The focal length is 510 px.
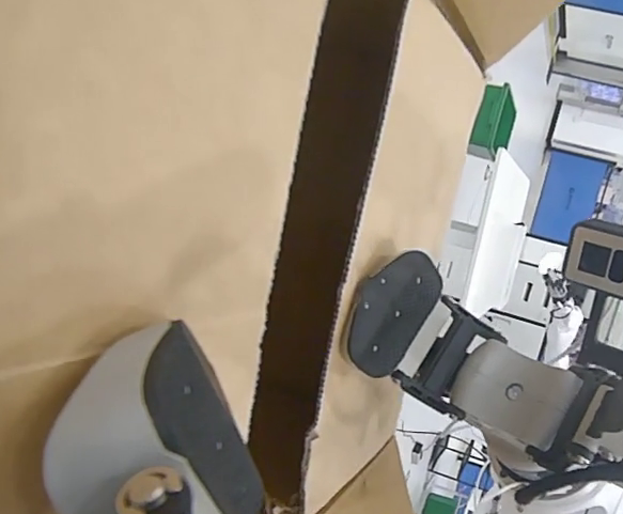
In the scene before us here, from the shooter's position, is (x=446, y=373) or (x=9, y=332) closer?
(x=9, y=332)

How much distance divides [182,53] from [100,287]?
0.046m

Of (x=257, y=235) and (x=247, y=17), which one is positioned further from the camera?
(x=257, y=235)

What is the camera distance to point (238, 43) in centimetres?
11.9

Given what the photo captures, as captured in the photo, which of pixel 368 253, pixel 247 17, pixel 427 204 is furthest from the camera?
pixel 427 204

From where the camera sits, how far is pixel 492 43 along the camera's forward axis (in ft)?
0.871

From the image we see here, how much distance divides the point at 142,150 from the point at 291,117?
46 millimetres

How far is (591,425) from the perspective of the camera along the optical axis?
182 millimetres

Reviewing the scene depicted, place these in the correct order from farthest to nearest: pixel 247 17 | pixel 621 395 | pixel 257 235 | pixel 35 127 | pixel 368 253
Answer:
1. pixel 368 253
2. pixel 621 395
3. pixel 257 235
4. pixel 247 17
5. pixel 35 127

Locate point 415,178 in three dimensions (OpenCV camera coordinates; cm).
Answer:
(4.7, -3.6, 23.8)

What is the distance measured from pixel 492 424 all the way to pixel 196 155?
0.571 ft

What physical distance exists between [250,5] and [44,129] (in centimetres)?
5.2

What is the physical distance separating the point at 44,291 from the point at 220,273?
0.044 m

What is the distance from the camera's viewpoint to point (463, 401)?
0.230 m

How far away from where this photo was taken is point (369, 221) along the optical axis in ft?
0.681

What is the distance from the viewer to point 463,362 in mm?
237

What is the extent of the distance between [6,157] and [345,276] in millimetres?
133

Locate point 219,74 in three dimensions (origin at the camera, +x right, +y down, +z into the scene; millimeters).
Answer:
(-18, -37, 117)

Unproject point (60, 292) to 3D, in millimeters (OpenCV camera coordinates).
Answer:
(-42, 6, 97)

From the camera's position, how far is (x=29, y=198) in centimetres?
9.0

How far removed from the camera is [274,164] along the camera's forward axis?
14.0 centimetres

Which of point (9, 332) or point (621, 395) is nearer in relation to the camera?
point (9, 332)

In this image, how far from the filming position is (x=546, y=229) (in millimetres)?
6074
